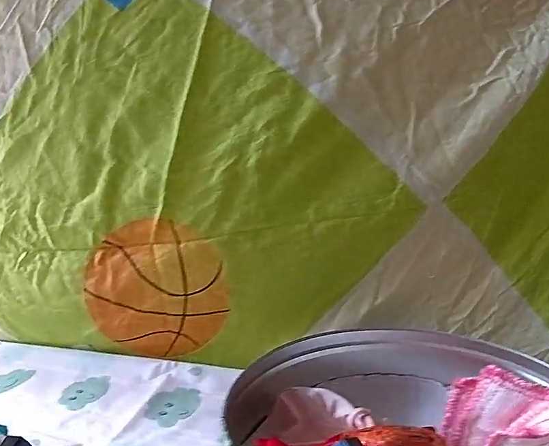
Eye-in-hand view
If you measured straight from the spot at <340, 399> to the spot at <69, 275> with a ruler, what would you get? Somewhere around 28 centimeters.
how far is the spot at <321, 182> from the spot at <271, 48> in real life Looks like 12 centimeters.
Measure how far the spot at <489, 141> and the spot at <391, 111> are from each other. About 9 centimeters apart.
From this vantage point, how far off is the spot at <271, 48>? Close to 33 centimeters.
How far off is the spot at <391, 111> from whoever took this picture? Somewhere near 33 centimeters.
Tell me which of the spot at <489, 141> and the spot at <340, 399> is more distant from the lens. The spot at <489, 141> is the farther one.
Estimate the distance between the camera and the spot at <323, 203>. I'd say 35 centimeters.
Need depth of the spot at <69, 275> from the camera. It's roughly 38 centimeters from the lens.
